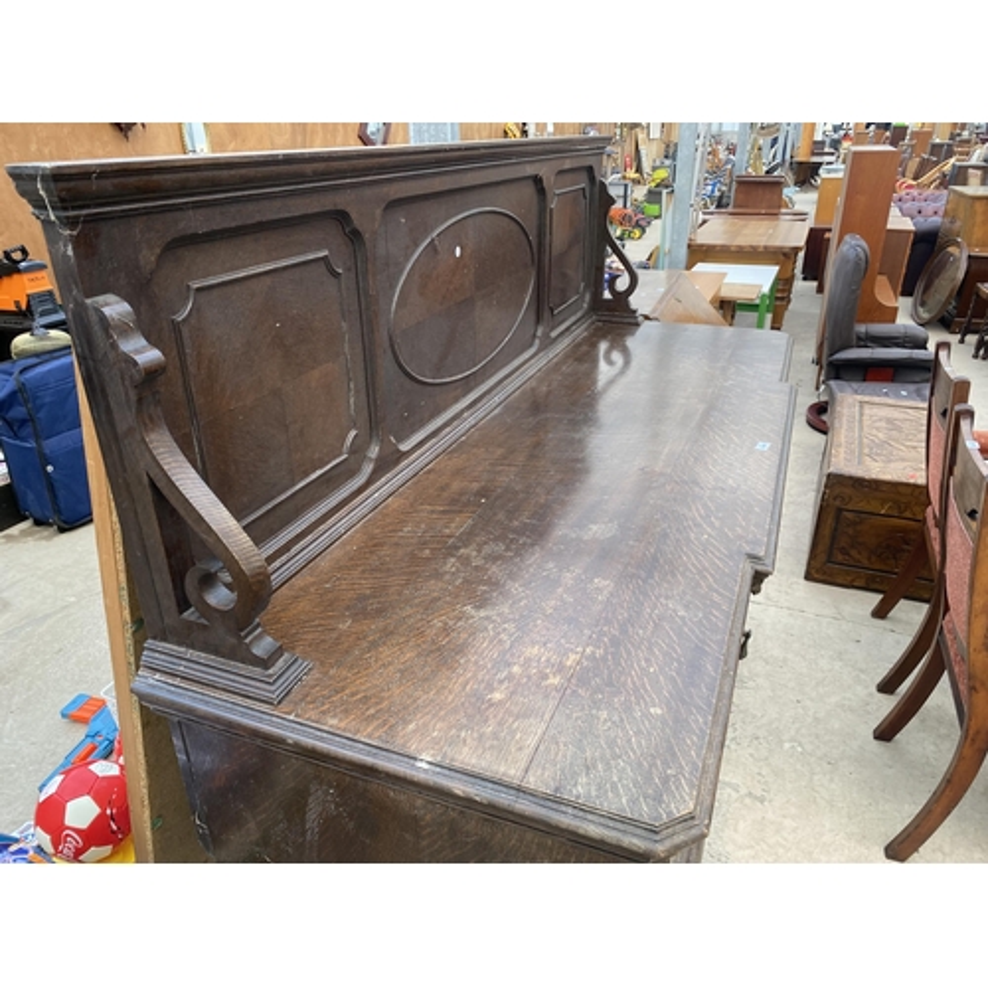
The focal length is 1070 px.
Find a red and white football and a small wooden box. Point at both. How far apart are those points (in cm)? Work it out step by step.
Red and white football: pixel (83, 811), depth ≈ 206.9 cm
Small wooden box: pixel (870, 494), depth ≈ 312.6 cm
Gap across the image ≈ 199.4 cm
Depth gap = 312.6 - 206.9 = 105.7 cm
Straight-line distance = sqrt(gap across the image^2 + depth gap^2) = sqrt(199.4^2 + 105.7^2) = 225.7 cm
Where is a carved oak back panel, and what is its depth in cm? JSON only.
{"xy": [305, 329], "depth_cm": 173.1}
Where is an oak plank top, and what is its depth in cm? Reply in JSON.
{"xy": [564, 579], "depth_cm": 175.1}
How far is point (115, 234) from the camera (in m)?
1.38
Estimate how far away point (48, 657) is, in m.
2.97
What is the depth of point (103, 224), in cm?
136.2
